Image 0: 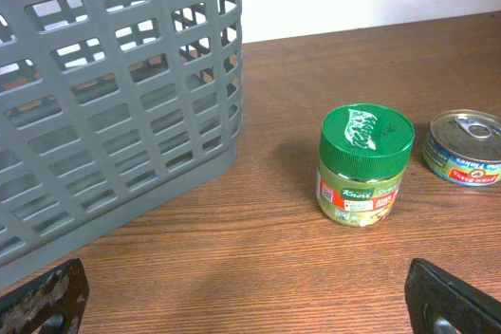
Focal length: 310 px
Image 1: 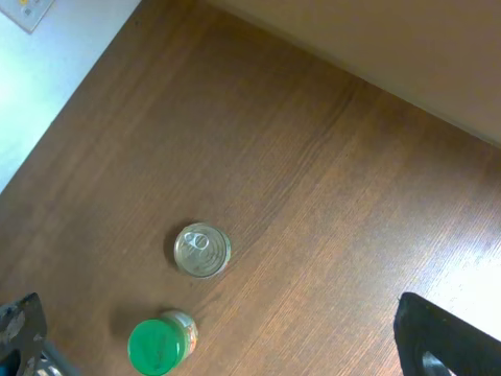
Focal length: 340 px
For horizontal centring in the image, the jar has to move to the right.
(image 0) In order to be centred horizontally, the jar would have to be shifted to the left.
